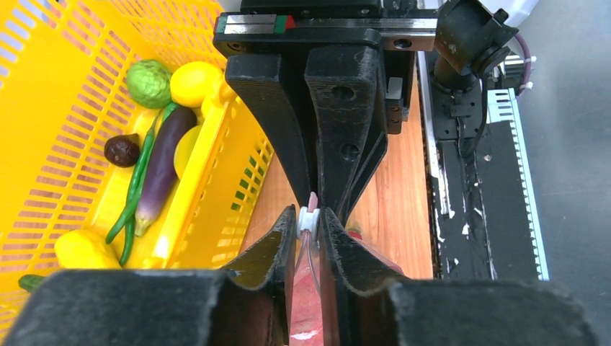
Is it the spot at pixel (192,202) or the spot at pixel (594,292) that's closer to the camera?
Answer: the spot at pixel (192,202)
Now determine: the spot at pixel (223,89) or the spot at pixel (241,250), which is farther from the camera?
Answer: the spot at pixel (241,250)
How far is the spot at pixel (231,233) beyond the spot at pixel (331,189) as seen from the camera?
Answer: 24.1 centimeters
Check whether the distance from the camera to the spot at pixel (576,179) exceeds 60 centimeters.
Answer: no
